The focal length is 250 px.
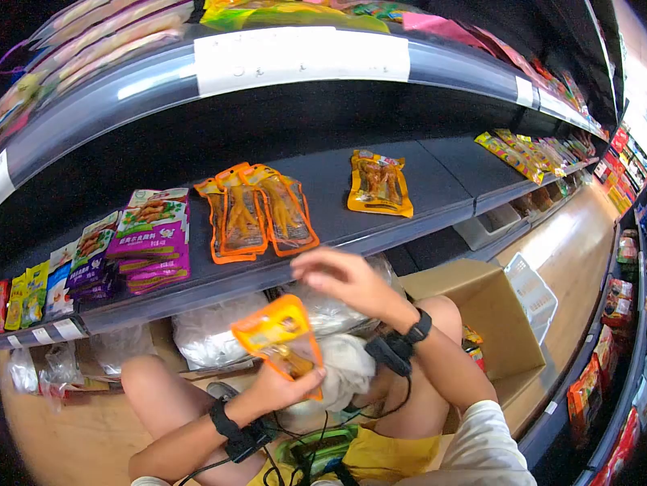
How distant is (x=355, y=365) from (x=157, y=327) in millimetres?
452

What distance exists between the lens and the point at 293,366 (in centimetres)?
27.4

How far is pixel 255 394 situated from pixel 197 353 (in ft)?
1.074

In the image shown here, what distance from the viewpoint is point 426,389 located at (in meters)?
0.295

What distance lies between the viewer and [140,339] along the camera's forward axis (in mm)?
514

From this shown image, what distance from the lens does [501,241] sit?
0.924 metres

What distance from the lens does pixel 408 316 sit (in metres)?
0.288

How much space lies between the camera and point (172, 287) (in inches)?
13.33

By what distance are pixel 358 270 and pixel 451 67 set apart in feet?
0.877

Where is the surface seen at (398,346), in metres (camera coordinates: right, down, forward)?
(0.100, 0.139, 0.303)

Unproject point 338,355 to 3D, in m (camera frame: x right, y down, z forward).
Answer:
(0.018, 0.134, 0.277)

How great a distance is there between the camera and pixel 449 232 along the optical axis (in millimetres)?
829

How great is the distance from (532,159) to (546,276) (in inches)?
27.77

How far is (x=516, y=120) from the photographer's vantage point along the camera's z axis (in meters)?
0.898

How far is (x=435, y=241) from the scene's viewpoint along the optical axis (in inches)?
32.26

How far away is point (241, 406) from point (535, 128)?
1.762 m

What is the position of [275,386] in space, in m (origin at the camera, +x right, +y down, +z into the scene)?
(-0.056, 0.169, 0.254)

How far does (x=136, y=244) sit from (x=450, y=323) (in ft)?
1.577
